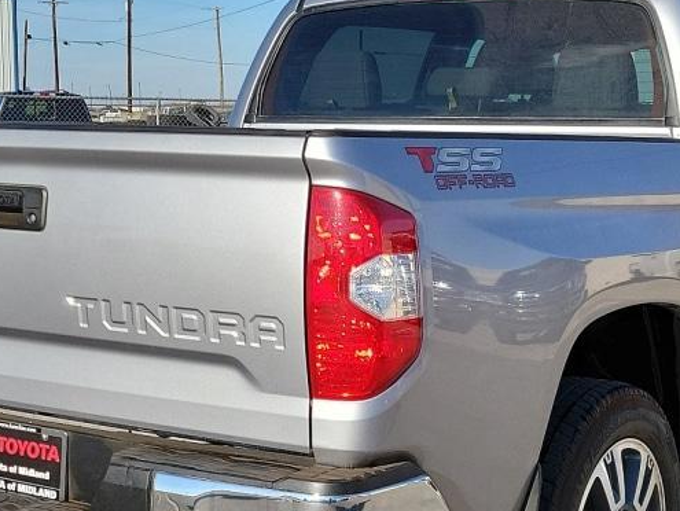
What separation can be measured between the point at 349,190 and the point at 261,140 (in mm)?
217

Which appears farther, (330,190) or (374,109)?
(374,109)

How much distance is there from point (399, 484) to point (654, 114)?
1894 millimetres

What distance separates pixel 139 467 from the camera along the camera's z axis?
3133 mm

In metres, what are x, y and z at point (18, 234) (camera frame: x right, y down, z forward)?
(-0.72, -0.05, 3.42)

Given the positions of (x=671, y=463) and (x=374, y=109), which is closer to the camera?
(x=671, y=463)

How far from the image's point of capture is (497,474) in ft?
10.8

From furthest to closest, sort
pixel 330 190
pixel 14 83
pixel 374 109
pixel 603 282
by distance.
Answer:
pixel 14 83 > pixel 374 109 > pixel 603 282 > pixel 330 190

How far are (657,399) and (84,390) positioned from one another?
1.80 meters

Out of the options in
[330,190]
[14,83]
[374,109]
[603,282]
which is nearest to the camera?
[330,190]

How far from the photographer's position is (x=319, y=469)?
120 inches

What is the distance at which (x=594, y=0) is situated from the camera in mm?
4761

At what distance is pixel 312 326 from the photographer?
300 cm

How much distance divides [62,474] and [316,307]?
77 centimetres

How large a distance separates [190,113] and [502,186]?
5.22m

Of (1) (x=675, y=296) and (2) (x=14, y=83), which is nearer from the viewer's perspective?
(1) (x=675, y=296)

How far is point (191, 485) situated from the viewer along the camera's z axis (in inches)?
120

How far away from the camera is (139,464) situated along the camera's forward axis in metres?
3.14

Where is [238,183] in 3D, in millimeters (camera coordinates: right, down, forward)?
(-207, -146, 3075)

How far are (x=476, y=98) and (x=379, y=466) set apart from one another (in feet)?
6.76

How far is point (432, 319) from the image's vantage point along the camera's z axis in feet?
10.1

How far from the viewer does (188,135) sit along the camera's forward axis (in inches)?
124

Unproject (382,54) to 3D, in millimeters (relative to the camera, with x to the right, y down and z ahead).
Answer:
(147, -690, 5177)
